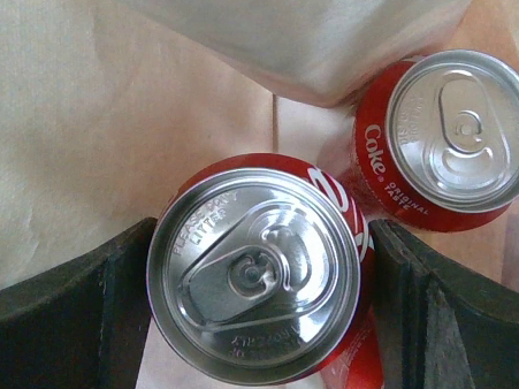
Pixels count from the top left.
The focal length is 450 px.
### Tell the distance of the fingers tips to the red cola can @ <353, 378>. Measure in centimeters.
5.6

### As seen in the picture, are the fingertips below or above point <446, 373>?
above

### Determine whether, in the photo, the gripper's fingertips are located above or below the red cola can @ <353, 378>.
above

